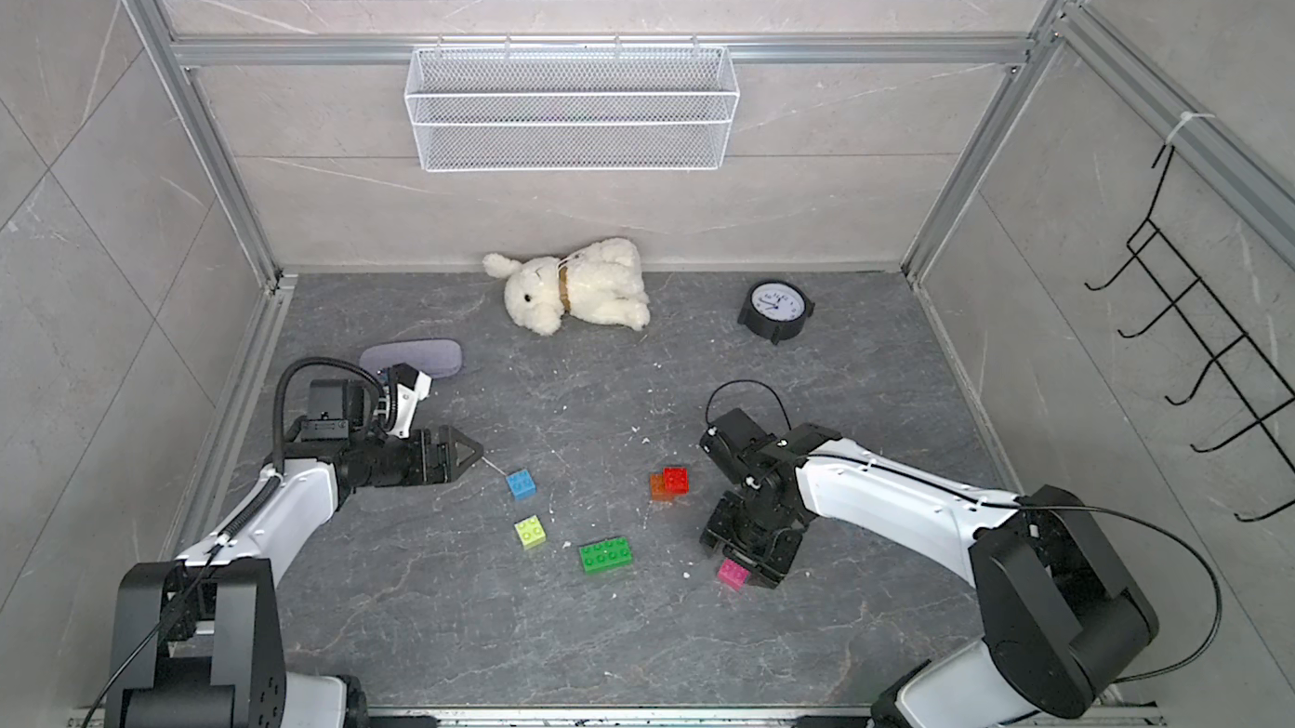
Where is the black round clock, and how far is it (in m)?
(774, 311), 1.132 m
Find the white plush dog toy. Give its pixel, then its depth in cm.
(601, 278), 107.7 cm
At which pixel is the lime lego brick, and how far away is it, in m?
(531, 531), 0.901 m
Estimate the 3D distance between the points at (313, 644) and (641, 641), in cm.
40.3
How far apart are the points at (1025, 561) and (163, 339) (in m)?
1.016
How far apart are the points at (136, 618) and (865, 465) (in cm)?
56.8
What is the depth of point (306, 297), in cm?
120.1
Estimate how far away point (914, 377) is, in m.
1.088
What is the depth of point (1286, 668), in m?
0.649
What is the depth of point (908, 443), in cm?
101.1
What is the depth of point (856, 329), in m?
1.148
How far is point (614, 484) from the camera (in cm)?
96.5
